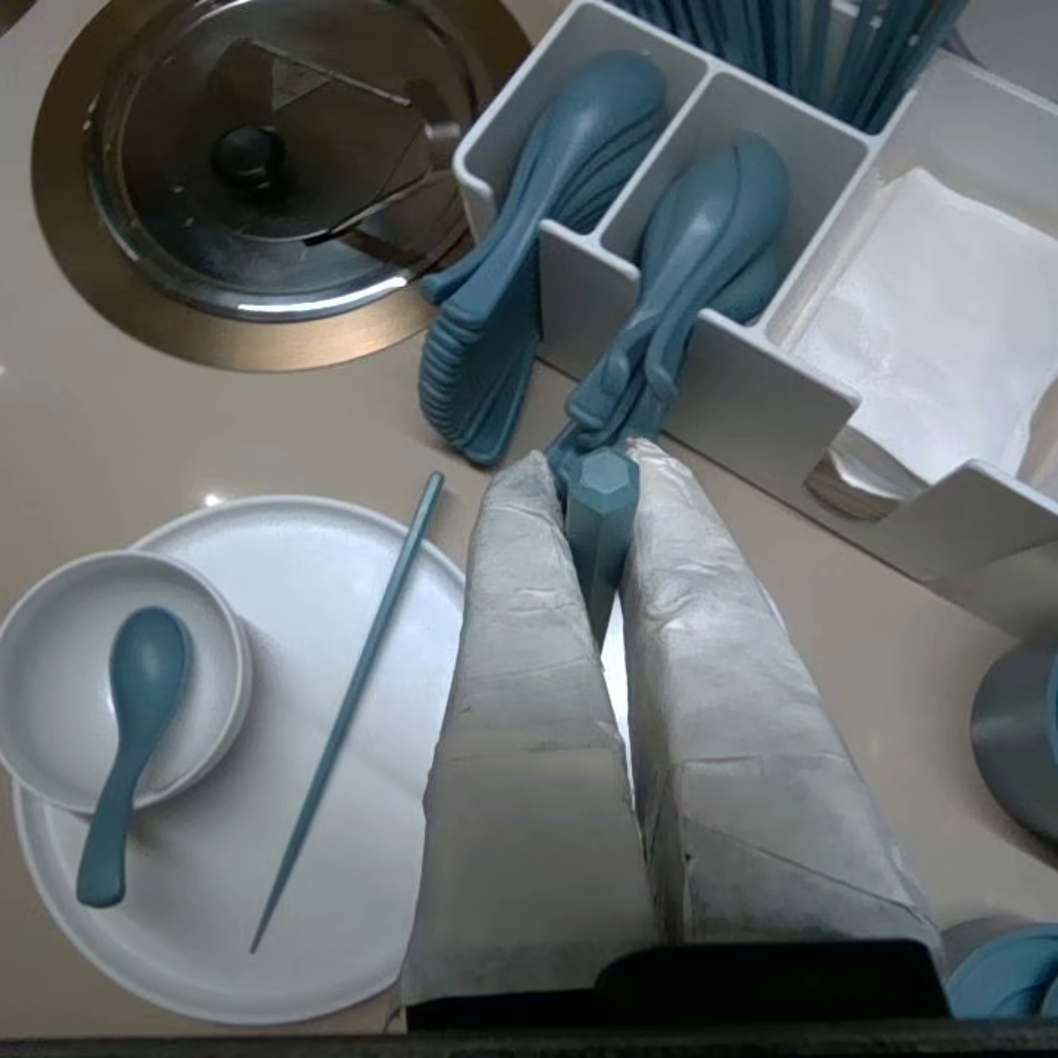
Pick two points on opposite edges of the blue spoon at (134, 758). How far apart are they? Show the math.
Actual span: about 13.6 cm
Edge pixels: (112, 905), (158, 607)
Span in the image = sqrt((158 - 112)^2 + (905 - 607)^2) = 302 px
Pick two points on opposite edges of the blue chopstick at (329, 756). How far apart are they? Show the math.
Actual span: about 24.3 cm
Edge pixels: (253, 953), (439, 473)
Span in the image = sqrt((439 - 253)^2 + (953 - 473)^2) = 515 px
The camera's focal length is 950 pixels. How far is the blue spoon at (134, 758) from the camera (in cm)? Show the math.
Depth = focal length * actual span / span in the image = 950 * 13.6 / 302 = 42.8 cm
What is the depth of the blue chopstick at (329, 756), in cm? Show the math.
Depth = focal length * actual span / span in the image = 950 * 24.3 / 515 = 44.8 cm
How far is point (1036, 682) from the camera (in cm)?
38.3
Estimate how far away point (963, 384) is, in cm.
39.8
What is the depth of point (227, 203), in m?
0.537
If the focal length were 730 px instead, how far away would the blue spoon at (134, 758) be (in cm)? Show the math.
Depth = focal length * actual span / span in the image = 730 * 13.6 / 302 = 32.9 cm
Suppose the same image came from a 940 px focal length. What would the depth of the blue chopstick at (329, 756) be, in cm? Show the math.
Depth = focal length * actual span / span in the image = 940 * 24.3 / 515 = 44.4 cm
